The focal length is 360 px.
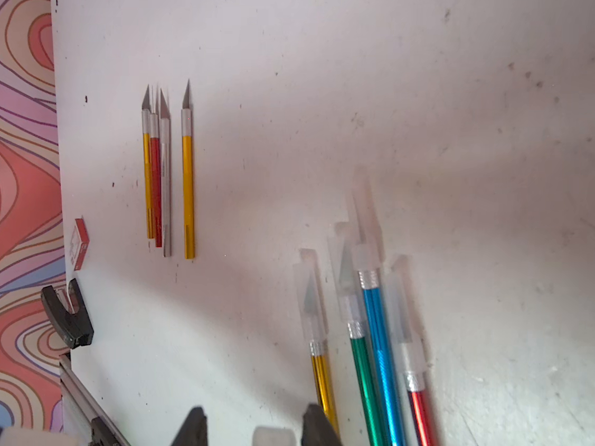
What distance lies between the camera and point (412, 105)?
0.164 metres

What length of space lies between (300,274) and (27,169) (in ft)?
1.976

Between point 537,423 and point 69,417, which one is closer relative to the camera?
point 537,423

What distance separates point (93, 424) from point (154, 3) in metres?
0.500

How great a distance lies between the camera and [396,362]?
169 millimetres

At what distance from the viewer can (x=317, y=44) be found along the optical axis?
0.195 meters

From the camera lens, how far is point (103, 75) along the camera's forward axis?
39.8 cm

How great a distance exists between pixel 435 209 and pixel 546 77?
56 millimetres

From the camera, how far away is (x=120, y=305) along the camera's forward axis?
401 millimetres

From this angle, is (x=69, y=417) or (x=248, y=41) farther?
(x=69, y=417)

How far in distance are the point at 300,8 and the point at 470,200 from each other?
0.439 feet

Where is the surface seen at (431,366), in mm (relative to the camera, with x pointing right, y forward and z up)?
(58, 165, -59)

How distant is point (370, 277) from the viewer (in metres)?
0.176

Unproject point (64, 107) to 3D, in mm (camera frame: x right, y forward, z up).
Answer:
(-362, 509, 166)

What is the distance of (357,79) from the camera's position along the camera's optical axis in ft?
0.591

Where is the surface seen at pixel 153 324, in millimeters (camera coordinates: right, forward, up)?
(-147, 345, -96)

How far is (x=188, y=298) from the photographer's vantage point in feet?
0.978

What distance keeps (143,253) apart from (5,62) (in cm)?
46.8

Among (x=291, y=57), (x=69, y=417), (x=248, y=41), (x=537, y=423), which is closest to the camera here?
(x=537, y=423)

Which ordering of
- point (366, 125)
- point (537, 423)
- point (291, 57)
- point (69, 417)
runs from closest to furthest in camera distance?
point (537, 423)
point (366, 125)
point (291, 57)
point (69, 417)

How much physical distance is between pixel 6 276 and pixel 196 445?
676mm

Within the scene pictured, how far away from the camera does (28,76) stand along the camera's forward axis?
0.562 metres

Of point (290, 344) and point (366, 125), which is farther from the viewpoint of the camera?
point (290, 344)
